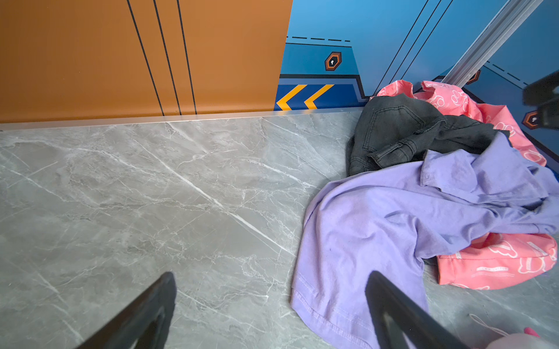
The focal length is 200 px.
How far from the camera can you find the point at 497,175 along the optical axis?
0.345m

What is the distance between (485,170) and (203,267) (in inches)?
19.64

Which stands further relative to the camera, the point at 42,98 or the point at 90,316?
the point at 42,98

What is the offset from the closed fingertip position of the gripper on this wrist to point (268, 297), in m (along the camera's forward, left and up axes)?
(0.175, 0.006, -0.112)

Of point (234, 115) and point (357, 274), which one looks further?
point (234, 115)

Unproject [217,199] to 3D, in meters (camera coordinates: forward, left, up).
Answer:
(0.340, 0.098, -0.045)

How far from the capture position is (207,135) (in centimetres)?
42.2

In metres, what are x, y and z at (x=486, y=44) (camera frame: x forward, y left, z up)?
(0.549, -0.598, 0.334)

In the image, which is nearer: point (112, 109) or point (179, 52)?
point (179, 52)

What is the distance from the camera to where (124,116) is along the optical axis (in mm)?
438

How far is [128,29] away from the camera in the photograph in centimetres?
33.0

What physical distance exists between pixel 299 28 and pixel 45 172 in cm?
51.5

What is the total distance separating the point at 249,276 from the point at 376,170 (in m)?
0.282

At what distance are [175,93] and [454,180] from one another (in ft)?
1.880

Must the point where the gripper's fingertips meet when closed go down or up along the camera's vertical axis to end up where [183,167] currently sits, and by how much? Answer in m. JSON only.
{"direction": "up", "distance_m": 0.059}

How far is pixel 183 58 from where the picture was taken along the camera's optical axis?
38.7 cm

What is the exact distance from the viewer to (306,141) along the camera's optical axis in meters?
0.465

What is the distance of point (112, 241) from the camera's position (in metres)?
0.277

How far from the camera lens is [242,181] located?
1.212ft

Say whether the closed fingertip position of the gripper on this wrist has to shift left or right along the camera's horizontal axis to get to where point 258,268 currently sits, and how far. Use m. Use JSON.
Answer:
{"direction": "left", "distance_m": 0.022}

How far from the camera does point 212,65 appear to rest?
41.1cm

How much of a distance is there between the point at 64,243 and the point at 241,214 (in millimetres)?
242

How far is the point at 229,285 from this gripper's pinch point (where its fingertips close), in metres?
0.209

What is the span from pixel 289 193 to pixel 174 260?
0.210 meters

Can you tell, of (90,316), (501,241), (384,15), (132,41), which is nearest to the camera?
(90,316)

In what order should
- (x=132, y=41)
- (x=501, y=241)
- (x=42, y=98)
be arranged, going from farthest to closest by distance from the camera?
(x=42, y=98)
(x=132, y=41)
(x=501, y=241)

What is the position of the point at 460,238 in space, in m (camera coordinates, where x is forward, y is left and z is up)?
(0.315, -0.301, -0.101)
